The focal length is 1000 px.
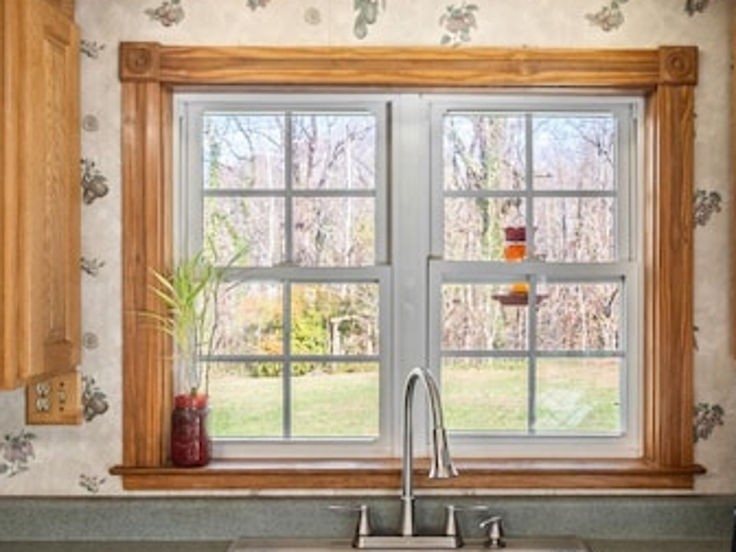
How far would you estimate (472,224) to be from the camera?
2437 mm

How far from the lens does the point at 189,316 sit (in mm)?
2339

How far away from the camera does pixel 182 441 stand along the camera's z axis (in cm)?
235

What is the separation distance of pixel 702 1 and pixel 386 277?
990 mm

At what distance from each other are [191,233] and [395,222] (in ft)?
1.64

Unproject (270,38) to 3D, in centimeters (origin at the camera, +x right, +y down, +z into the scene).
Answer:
(-23, -56, 232)

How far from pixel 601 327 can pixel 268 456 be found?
2.86 feet

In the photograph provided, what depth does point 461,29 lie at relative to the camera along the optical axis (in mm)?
2315

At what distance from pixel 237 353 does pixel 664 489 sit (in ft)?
3.49

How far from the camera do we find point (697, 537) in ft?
7.46

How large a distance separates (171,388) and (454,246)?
2.49ft

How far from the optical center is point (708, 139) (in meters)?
2.31

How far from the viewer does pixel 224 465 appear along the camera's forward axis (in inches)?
94.6

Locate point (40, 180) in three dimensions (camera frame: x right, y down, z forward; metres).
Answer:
(-0.67, -0.20, 2.07)

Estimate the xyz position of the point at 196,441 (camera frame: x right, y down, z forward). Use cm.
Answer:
(-40, 38, 235)

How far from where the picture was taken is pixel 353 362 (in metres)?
2.46

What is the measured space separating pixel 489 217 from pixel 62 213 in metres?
0.99

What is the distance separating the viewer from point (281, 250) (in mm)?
2463
